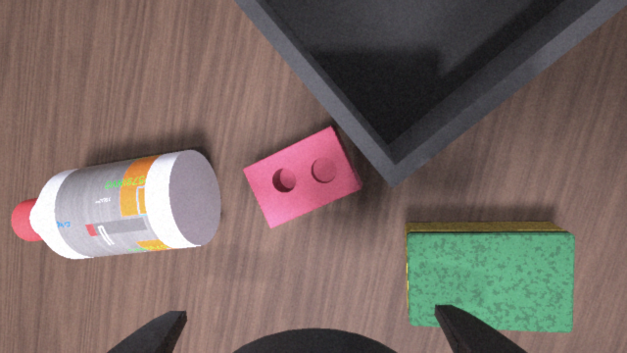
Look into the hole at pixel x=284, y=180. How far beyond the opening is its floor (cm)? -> 1.8 cm.
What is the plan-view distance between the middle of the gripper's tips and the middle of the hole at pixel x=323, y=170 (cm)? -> 5.2 cm.
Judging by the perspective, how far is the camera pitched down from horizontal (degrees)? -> 77 degrees.
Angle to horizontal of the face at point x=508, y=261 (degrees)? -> 0 degrees.
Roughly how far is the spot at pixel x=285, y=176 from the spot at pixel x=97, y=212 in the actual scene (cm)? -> 11.4 cm.
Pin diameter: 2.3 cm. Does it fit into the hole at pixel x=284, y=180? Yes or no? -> No.
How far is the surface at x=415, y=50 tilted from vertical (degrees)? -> 90 degrees.
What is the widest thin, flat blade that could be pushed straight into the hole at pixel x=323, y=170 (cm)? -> 1.6 cm.
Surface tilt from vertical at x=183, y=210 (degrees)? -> 0 degrees.
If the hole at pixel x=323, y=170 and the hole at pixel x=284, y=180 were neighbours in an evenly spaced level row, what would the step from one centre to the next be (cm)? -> 2.6 cm.
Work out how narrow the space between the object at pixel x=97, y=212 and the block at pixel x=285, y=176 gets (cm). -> 2.9 cm.
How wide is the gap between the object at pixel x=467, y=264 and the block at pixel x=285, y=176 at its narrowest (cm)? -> 3.8 cm.
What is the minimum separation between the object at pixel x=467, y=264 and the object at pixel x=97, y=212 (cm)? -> 12.6 cm.
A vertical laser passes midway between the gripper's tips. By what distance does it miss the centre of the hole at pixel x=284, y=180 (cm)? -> 5.6 cm.
